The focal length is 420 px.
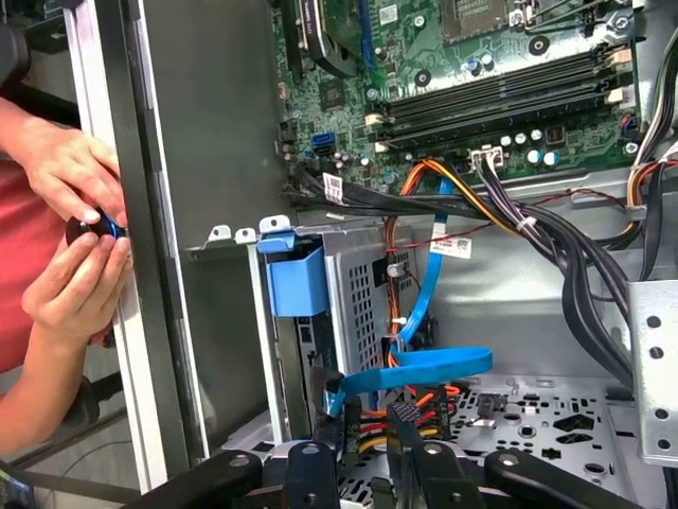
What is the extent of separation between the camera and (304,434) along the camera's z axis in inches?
8.15

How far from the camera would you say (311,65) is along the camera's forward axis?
33.0cm

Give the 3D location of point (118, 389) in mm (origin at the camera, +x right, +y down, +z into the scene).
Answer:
(-431, 257, 823)

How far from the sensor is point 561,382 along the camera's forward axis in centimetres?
29.1

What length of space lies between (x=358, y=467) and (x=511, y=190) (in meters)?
0.198

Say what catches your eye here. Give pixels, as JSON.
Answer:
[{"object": "blue cable", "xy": [424, 370]}]

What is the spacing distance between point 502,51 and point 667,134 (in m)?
0.109

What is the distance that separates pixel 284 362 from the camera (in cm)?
20.9

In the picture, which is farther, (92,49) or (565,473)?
(92,49)

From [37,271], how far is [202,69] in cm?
53.3

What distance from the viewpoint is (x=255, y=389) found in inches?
11.24

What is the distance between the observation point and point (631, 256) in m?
0.217

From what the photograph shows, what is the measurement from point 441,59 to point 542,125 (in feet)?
0.273

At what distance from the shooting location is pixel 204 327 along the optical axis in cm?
23.5

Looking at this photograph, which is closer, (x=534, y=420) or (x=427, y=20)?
(x=534, y=420)

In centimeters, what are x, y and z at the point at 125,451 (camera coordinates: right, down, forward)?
(-92.8, 84.4, 183.1)

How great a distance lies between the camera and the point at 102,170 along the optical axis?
444 millimetres

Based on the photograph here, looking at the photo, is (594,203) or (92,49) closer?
(594,203)
